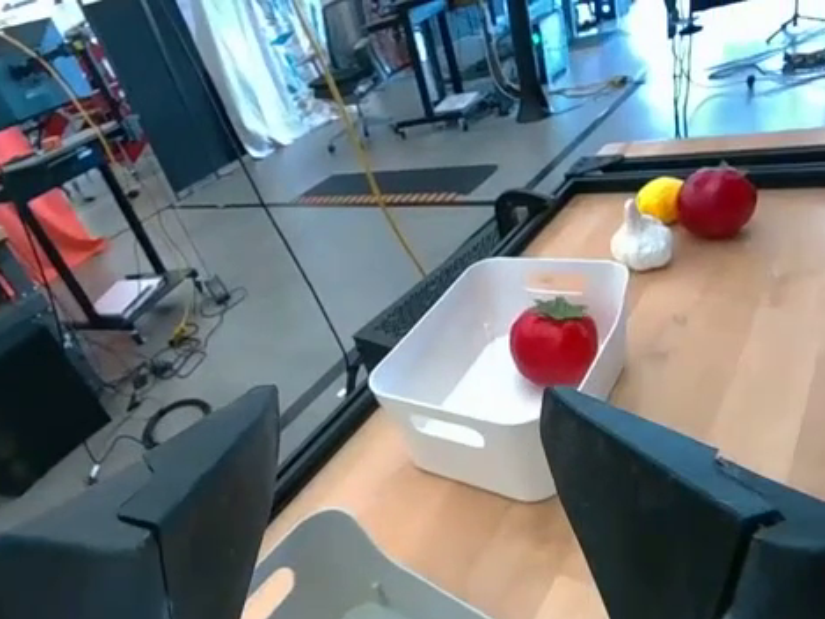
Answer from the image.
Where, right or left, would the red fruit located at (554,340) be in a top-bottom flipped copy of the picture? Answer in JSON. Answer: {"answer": "right"}
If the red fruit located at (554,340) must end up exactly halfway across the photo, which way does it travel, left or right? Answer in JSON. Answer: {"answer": "left"}
